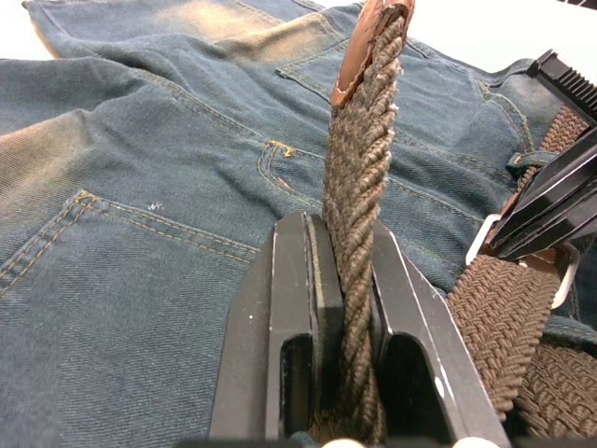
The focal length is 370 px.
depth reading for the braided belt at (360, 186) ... 6.4 cm
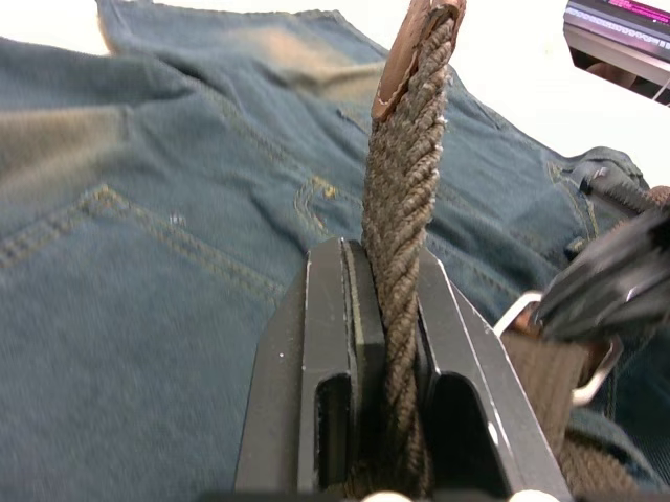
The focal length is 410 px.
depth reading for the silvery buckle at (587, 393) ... 15.9 cm
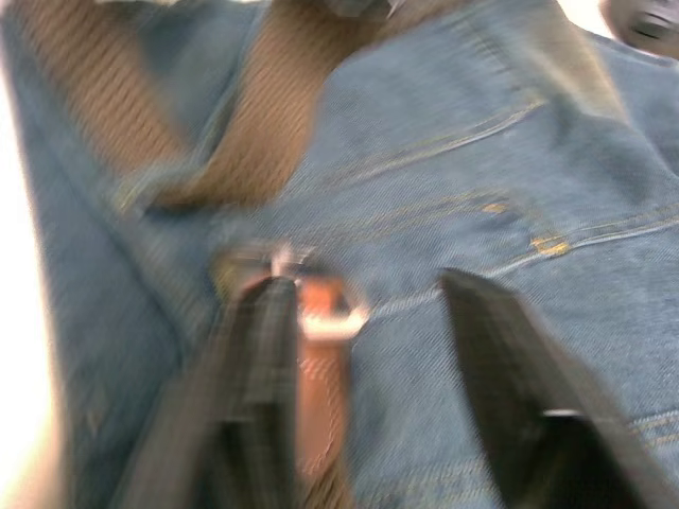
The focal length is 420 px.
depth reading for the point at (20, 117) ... 17.4 cm
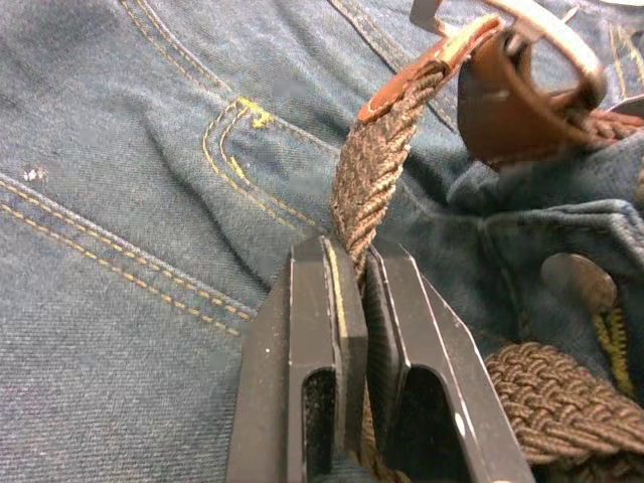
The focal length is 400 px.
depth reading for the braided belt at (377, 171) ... 8.0 cm
